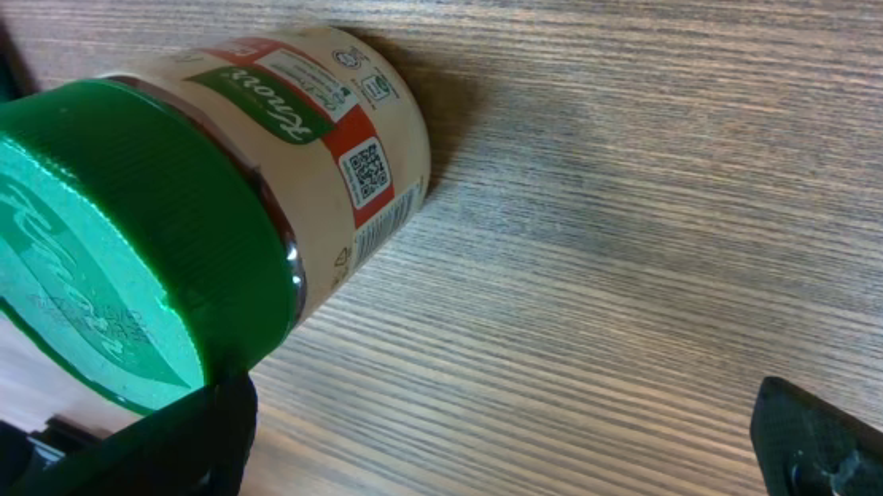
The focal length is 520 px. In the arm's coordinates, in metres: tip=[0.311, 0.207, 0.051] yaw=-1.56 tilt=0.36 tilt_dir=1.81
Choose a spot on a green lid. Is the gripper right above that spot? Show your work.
Green lid: pixel (147, 285)
Spot straight below the gripper: (582, 234)
Gap right in the picture ≈ -0.053 m
Gap up in the picture ≈ 0.027 m (measured parallel to the ground, though from here the point appears below the landing spot)
Picture right, in the arm's axes = (cos(yaw), sin(yaw)) = (cos(-1.56), sin(-1.56)) = (0.011, -1.000)
Picture up, in the arm's axes = (-sin(yaw), cos(yaw)) = (1.000, 0.011)
Move = gap right × picture right + gap up × picture up = -0.053 × (0.011, -1.000) + 0.027 × (1.000, 0.011) = (0.026, 0.053) m
Goal = tip + move = (0.311, 0.207) + (0.026, 0.053) = (0.337, 0.260) m
Distance to move = √(0.026² + 0.053²) = 0.059 m
Lined up (within 0.02 m)? 0.059 ≥ 0.02, so no
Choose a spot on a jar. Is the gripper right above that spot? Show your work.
Jar: pixel (213, 172)
Spot straight below the gripper: (582, 234)
Gap right in the picture ≈ -0.052 m
Gap up in the picture ≈ 0.040 m
Picture right, in the arm's axes = (cos(yaw), sin(yaw)) = (cos(-1.56), sin(-1.56)) = (0.011, -1.000)
Picture up, in the arm's axes = (-sin(yaw), cos(yaw)) = (1.000, 0.011)
Move = gap right × picture right + gap up × picture up = -0.052 × (0.011, -1.000) + 0.040 × (1.000, 0.011) = (0.039, 0.052) m
Goal = tip + move = (0.311, 0.207) + (0.039, 0.052) = (0.350, 0.259) m
Distance to move = √(0.039² + 0.052²) = 0.065 m
Lined up (within 0.02 m)? 0.065 ≥ 0.02, so no
